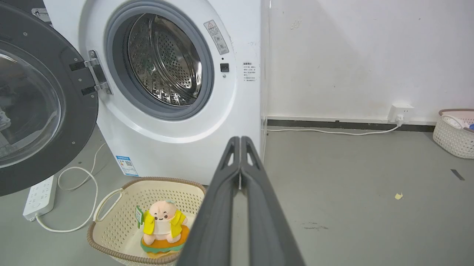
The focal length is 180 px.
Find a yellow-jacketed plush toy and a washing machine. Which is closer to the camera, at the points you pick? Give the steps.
Yellow-jacketed plush toy: pixel (165, 219), depth ≈ 48.9 cm
Washing machine: pixel (143, 67), depth ≈ 65.7 cm
Comparison: 48.9 < 65.7
Closer to the camera: yellow-jacketed plush toy
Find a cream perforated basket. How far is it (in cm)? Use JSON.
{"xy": [114, 233], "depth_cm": 51.7}
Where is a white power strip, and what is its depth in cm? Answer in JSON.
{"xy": [40, 200], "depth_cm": 69.4}
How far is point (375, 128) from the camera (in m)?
0.971
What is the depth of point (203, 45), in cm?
45.1
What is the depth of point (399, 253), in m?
0.476
